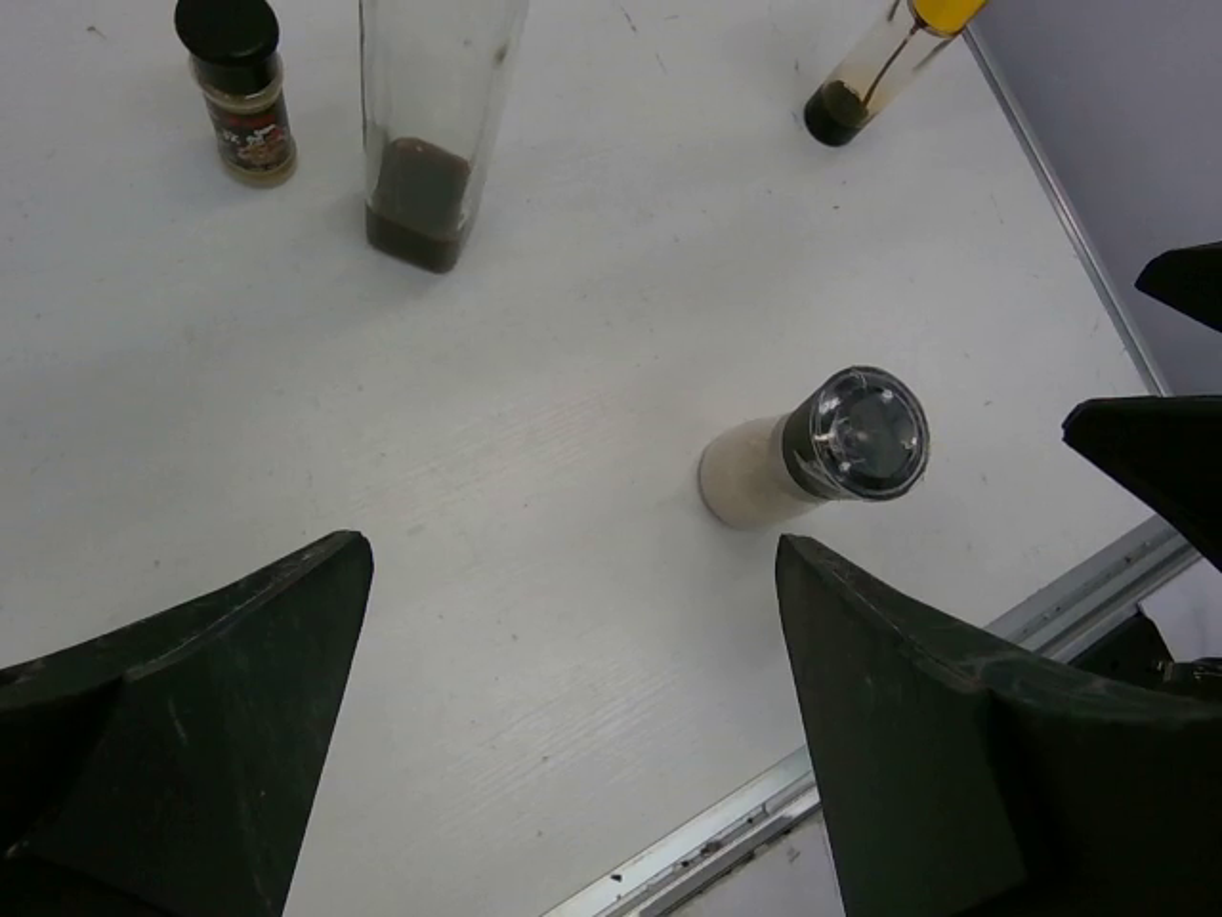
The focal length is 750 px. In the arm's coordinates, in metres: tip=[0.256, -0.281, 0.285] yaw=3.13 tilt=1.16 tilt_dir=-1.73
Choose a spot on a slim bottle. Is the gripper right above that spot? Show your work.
Slim bottle: pixel (434, 56)
Where the gripper would land: (432, 615)
Offset right in the image ≈ -0.029 m
Offset up in the image ≈ 0.191 m
Image right, in the arm's axes = (cos(yaw), sin(yaw)) = (cos(3.13), sin(3.13)) = (-1.000, 0.012)
Image up, in the arm's axes = (-sin(yaw), cos(yaw)) = (-0.012, -1.000)
Move = offset right * image right + offset up * image up = -0.029 * (-1.000, 0.012) + 0.191 * (-0.012, -1.000) = (0.027, -0.191) m
Goal = tip + move = (0.256, -0.281) + (0.027, -0.191) = (0.283, -0.472) m
Length of the move = sqrt(0.027^2 + (-0.191)^2) = 0.193 m
Lined up (within 0.02 m)? 0.193 >= 0.02, so no
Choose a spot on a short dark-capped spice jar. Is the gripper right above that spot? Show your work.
Short dark-capped spice jar: pixel (231, 37)
Where the gripper would land: (432, 615)
Offset right in the image ≈ -0.111 m
Offset up in the image ≈ 0.236 m
Image right, in the arm's axes = (cos(yaw), sin(yaw)) = (cos(3.13), sin(3.13)) = (-1.000, 0.012)
Image up, in the arm's axes = (-sin(yaw), cos(yaw)) = (-0.012, -1.000)
Move = offset right * image right + offset up * image up = -0.111 * (-1.000, 0.012) + 0.236 * (-0.012, -1.000) = (0.108, -0.237) m
Goal = tip + move = (0.256, -0.281) + (0.108, -0.237) = (0.364, -0.518) m
Length of the move = sqrt(0.108^2 + (-0.237)^2) = 0.260 m
Lined up (within 0.02 m)? 0.260 >= 0.02, so no
